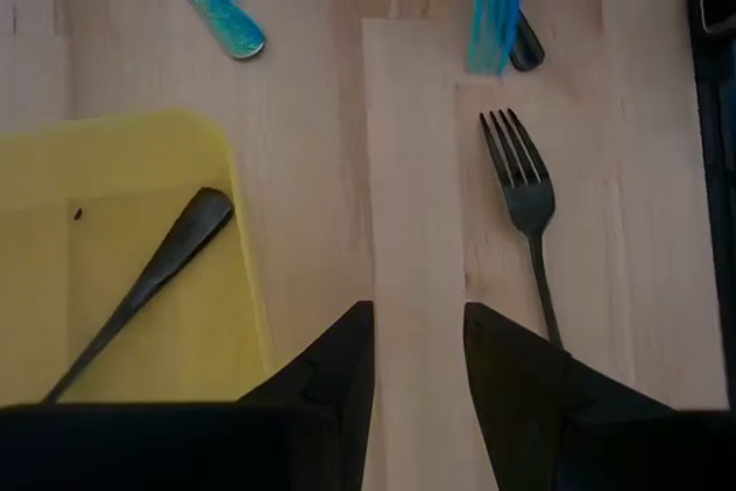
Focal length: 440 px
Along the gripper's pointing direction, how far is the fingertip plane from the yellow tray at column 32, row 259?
8.5 centimeters along the approach axis.

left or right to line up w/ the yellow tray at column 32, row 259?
Pretty sure it's left.

